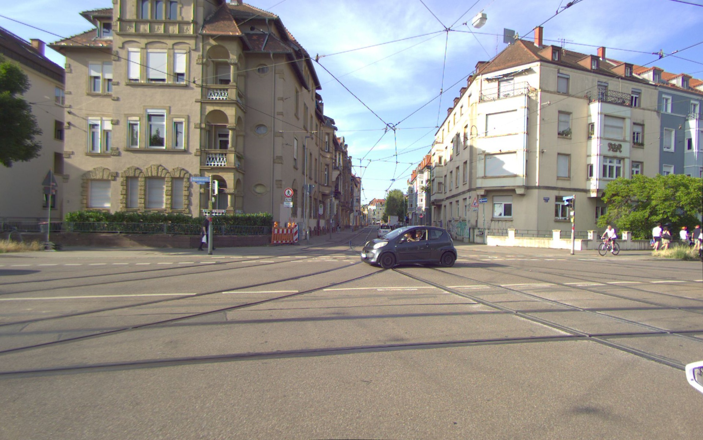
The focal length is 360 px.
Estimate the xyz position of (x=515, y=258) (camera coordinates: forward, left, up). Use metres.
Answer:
(15.90, -7.12, -1.51)

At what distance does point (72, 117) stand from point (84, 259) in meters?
18.1

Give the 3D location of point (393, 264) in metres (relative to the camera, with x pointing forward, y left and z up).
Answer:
(12.53, -1.35, -1.38)

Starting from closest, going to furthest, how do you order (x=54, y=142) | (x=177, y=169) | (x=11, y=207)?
1. (x=177, y=169)
2. (x=11, y=207)
3. (x=54, y=142)

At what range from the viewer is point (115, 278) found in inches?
322

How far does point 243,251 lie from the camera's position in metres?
15.7

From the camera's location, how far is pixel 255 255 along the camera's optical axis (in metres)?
14.0

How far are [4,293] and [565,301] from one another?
10425 mm

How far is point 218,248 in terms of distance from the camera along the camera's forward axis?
16882 mm

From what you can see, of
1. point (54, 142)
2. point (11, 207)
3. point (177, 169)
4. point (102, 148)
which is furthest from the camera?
point (54, 142)

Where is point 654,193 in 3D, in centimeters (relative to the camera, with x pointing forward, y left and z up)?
(2498, -2077, 197)

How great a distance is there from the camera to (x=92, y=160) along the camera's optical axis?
24.5m

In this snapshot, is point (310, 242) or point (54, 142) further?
point (54, 142)

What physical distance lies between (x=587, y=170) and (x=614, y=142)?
166 inches

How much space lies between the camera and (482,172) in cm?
3068

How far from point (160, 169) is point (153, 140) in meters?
4.89

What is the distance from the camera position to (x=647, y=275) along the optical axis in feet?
37.4

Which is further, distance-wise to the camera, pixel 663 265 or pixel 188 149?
pixel 188 149

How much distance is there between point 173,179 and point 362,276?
59.5ft

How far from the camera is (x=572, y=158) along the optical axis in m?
30.3

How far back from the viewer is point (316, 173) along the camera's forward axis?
132ft

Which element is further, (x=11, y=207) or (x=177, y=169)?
(x=11, y=207)

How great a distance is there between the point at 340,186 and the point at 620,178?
36.3m
